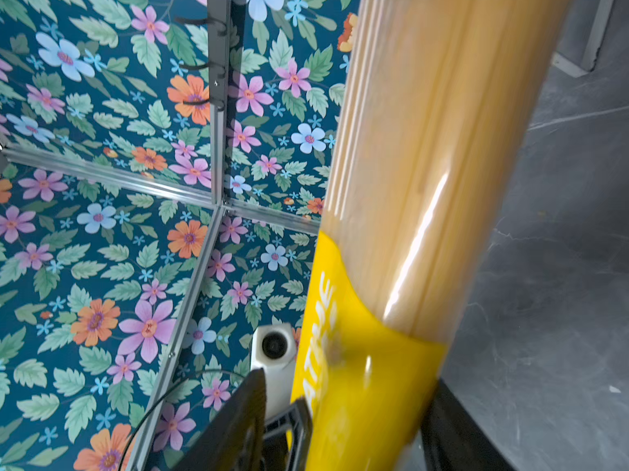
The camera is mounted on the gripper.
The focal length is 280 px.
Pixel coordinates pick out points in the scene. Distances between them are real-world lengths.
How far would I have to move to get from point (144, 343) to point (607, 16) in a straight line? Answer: About 97.9 cm.
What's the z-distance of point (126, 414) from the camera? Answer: About 68.6 cm.
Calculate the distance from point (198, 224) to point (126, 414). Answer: About 48.2 cm.
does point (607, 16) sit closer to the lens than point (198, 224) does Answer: Yes.
